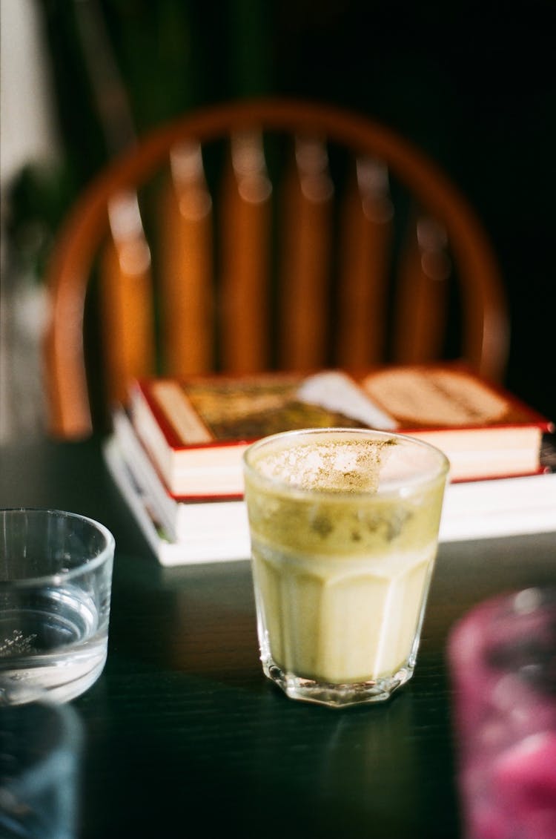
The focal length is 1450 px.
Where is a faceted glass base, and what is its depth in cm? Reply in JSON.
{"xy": [336, 691], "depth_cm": 58.6}
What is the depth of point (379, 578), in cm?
57.6
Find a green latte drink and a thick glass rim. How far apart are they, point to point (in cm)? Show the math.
Green latte drink: at (342, 557), depth ≈ 57.0 cm
Thick glass rim: at (339, 495), depth ≈ 55.8 cm
Offset in the image plane ≈ 2.5 cm
Depth offset = 57.0 − 55.8 = 1.2 cm
Straight-line distance = √(offset in the image plane² + depth offset²) = √(2.5² + 1.2²) = 2.8 cm
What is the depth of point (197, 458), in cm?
70.4
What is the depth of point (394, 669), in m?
0.60
